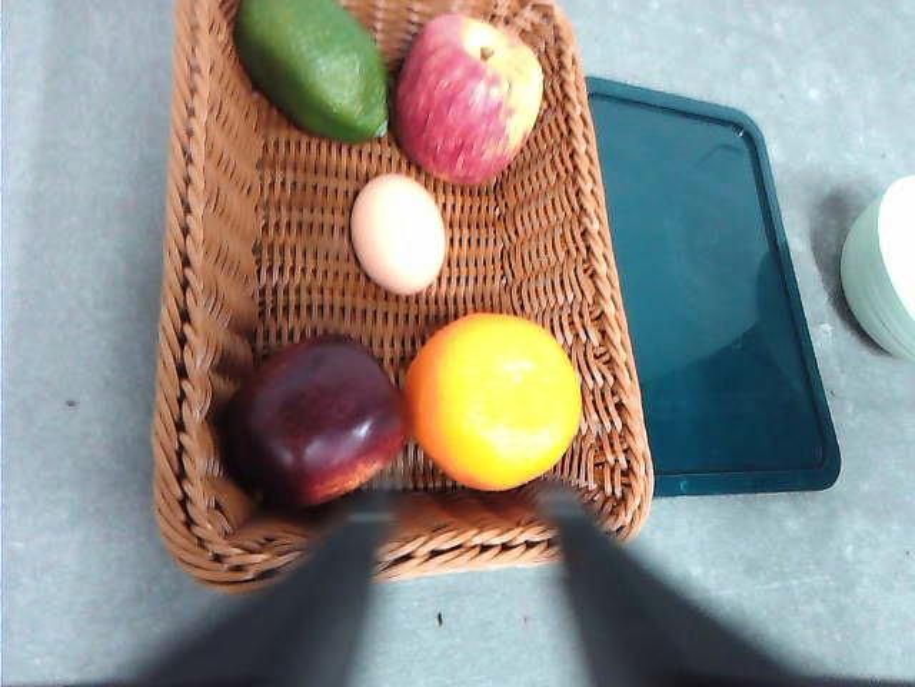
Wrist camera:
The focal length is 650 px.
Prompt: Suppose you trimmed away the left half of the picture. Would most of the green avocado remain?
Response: no

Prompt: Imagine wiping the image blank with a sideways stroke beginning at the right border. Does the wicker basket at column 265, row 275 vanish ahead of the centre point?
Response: no

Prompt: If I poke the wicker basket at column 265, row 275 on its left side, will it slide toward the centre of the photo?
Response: yes

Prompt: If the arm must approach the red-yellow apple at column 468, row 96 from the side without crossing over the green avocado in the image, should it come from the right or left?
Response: right

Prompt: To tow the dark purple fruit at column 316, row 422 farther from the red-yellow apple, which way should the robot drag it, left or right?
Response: left

